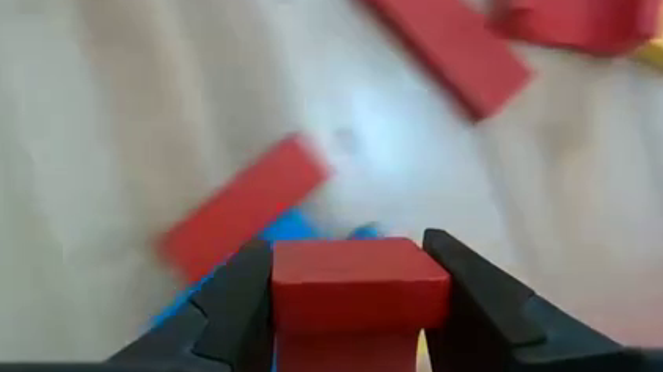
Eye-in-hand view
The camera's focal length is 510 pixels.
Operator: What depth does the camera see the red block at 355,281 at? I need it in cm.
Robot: Somewhere near 8.0cm.
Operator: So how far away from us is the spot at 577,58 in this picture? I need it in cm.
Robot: It's roughly 24.1cm from the lens.
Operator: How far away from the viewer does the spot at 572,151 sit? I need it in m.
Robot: Looks like 0.237m.
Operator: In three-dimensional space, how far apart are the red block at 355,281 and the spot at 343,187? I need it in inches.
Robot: approx 5.8in
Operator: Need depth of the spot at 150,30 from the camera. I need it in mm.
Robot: The camera is 227mm from the spot at 150,30.
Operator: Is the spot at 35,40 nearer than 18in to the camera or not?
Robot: Yes.
